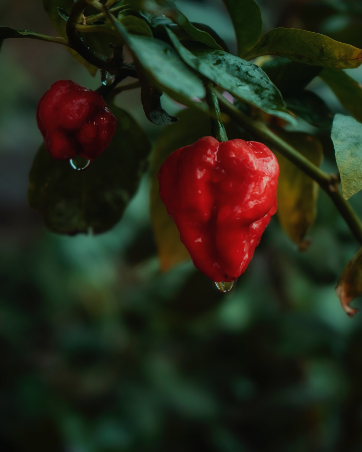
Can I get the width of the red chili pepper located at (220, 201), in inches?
1.7
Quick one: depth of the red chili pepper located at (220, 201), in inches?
8.2
